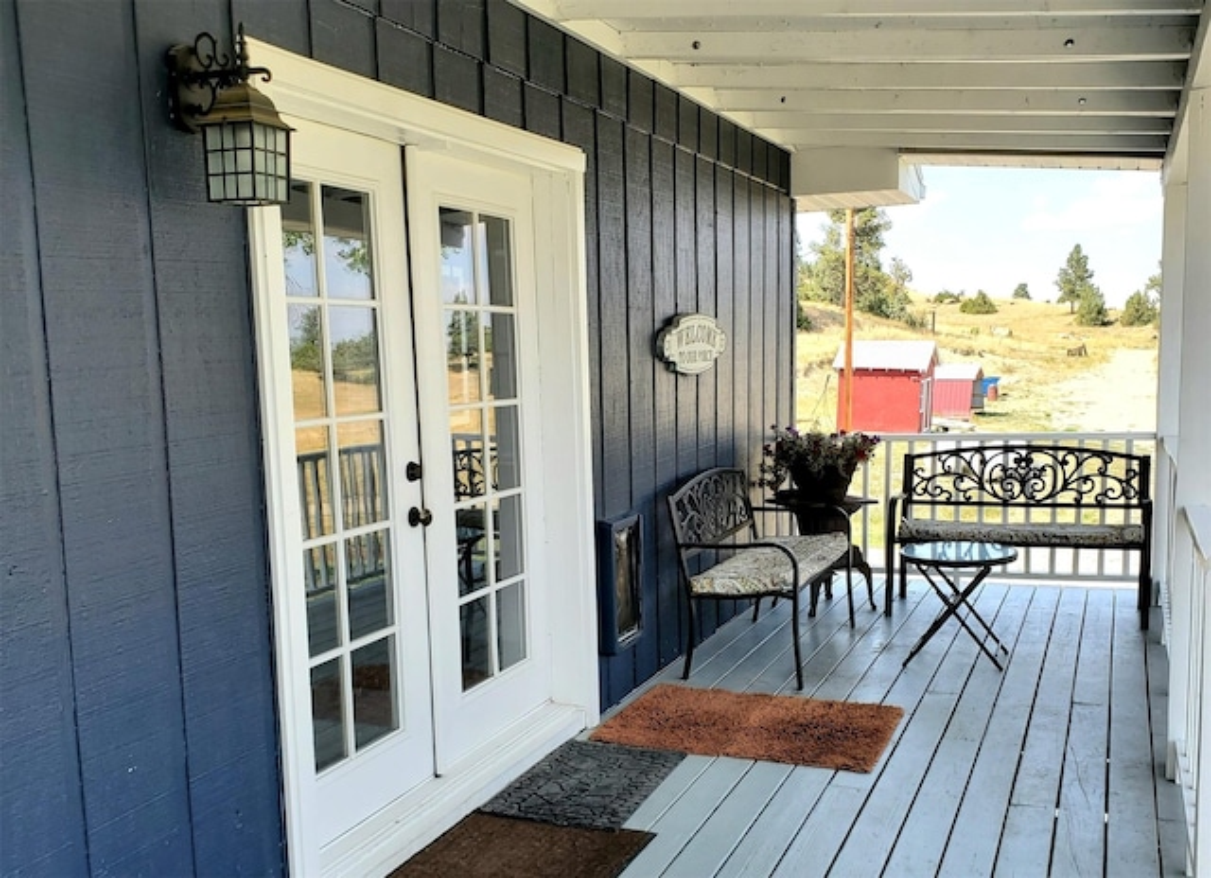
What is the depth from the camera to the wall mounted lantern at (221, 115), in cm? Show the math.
Opposite edges: (200, 32), (269, 206)
Physical span across the view ≈ 37.5 cm
Span in the image = √((269 − 200)² + (206 − 32)²) = 187 px
Focal length ≈ 1070 px
Distance from the camera = focal length × physical span / span in the image = 1070 × 37.5 / 187 = 214.6 cm
